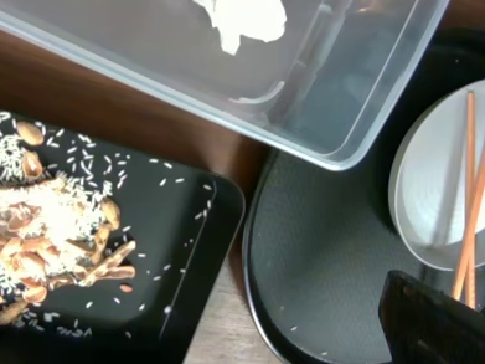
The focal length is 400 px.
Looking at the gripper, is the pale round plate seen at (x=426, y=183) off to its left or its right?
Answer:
right
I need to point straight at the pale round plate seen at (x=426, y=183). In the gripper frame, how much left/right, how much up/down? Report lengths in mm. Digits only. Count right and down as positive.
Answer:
(226, 121)
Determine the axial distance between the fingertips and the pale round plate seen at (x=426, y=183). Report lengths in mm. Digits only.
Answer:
258
